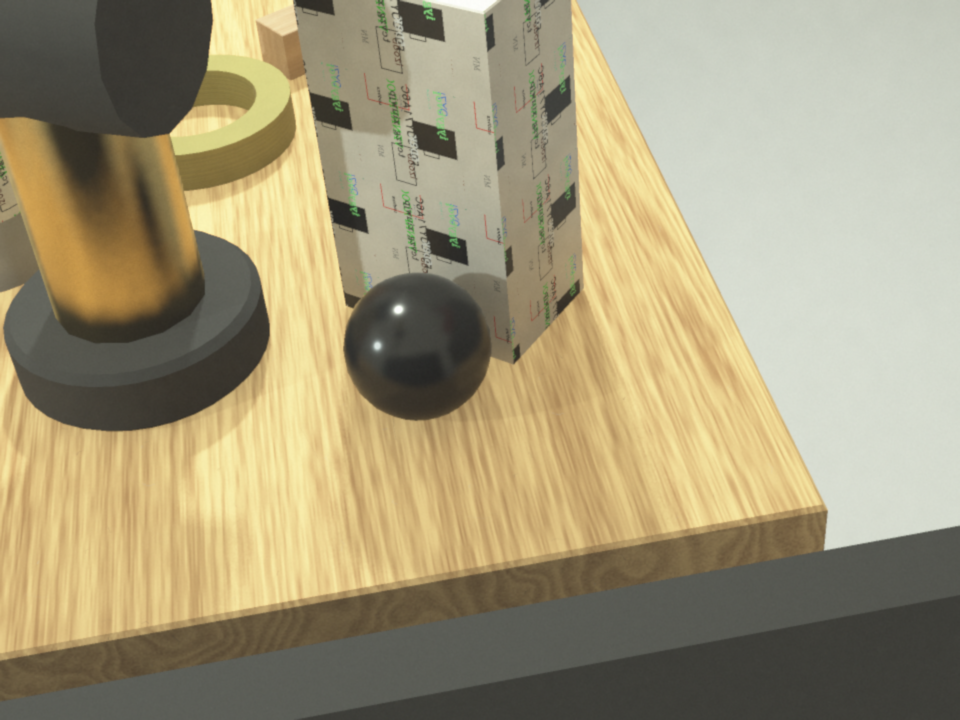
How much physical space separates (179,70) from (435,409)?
0.181 m

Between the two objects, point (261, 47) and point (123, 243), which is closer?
point (123, 243)

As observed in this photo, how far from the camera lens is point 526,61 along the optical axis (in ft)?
2.078

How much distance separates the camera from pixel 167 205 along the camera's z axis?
668 mm

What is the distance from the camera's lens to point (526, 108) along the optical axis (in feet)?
2.118

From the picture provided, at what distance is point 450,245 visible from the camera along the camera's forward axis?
2.247 ft

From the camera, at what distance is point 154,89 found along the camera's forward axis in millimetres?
614

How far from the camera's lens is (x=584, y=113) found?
2.894 feet

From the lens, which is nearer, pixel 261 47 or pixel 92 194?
pixel 92 194

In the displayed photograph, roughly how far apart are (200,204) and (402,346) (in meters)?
0.248

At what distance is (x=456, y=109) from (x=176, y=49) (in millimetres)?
120

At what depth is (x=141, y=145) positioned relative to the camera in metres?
0.641

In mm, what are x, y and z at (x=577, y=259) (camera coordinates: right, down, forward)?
(48, -49, 735)

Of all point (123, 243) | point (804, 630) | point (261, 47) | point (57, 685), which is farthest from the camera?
point (261, 47)

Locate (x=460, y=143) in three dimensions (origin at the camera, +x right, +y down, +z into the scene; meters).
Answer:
(-0.008, -0.093, 0.643)

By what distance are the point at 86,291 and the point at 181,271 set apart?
44 mm

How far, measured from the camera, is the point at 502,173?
645 mm

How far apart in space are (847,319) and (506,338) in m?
1.357

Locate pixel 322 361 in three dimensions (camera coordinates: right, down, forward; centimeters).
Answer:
(-7.6, 0.1, 72.4)

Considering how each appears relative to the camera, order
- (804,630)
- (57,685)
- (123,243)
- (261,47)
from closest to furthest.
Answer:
1. (804,630)
2. (57,685)
3. (123,243)
4. (261,47)

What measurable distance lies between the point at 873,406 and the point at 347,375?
1252mm

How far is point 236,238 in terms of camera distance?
0.811 meters

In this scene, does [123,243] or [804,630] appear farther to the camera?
[123,243]
